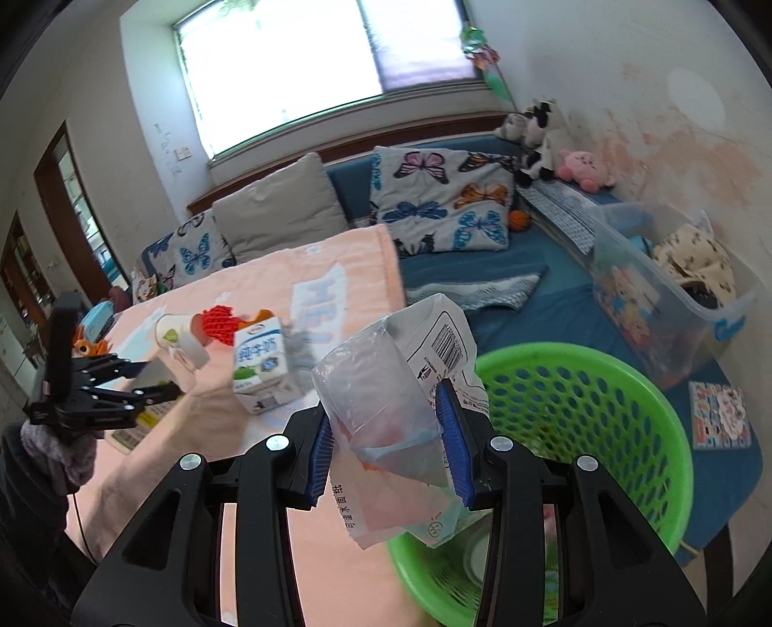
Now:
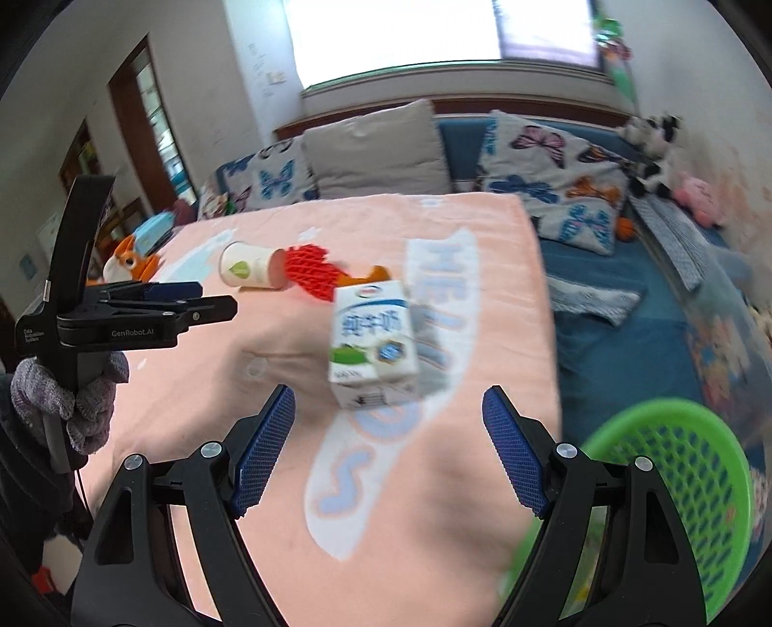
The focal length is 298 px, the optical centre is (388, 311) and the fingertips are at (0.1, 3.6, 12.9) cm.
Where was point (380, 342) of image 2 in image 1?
[263, 360]
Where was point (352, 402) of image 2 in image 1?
[255, 408]
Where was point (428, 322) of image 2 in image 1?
[306, 343]
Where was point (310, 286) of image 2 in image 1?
[223, 337]
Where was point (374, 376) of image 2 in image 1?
[259, 382]
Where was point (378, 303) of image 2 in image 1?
[262, 335]
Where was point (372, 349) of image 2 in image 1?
[258, 366]
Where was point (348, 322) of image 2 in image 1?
[243, 353]
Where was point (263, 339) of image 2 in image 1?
[196, 383]
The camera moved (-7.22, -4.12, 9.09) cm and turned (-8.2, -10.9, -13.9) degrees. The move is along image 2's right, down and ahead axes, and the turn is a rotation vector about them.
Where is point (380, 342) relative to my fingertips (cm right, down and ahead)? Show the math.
In image 1: (263, 360)
Lens distortion: too large to triangulate
Depth by eye ≈ 22.5 cm
Right of the camera = (x − centre x) × depth / focal length = (380 − 388) × 22.5 / 298 = -0.6 cm
Down from the camera = (y − centre y) × depth / focal length = (342 − 311) × 22.5 / 298 = 2.3 cm
From the fingertips = (right, down, depth) − fingertips = (-0.6, 2.3, 22.5) − (0.1, 3.6, 12.9) = (-0.7, -1.3, 9.6) cm
Would the fingertips close on that exact spot? no
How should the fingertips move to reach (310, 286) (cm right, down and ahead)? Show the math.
In image 1: (223, 337)
Lens distortion: noticeable, but triangulation still works here
Without the rotation = (223, 337) rotated by (8.2, 10.9, 13.9) degrees = (293, 263)
Disparity in y = 263 − 286 = -23 px
Pixels from centre = 263 − 311 = -48 px
Depth = (focal length × move down − pixels from centre × move ahead) / disparity = (298 × (-4.12) − (-48) × 9.09) / (-23) = (-1227.76 − (-436.32)) / (-23) = -791.44 / (-23) = 34.4 cm
Right of the camera ≈ -9.2 cm
Down from the camera ≈ -2.9 cm
From the fingertips = (right, down, depth) − fingertips = (-9.2, -2.9, 34.4) − (0.1, 3.6, 12.9) = (-9.3, -6.5, 21.5) cm
Would the fingertips close on that exact spot? no
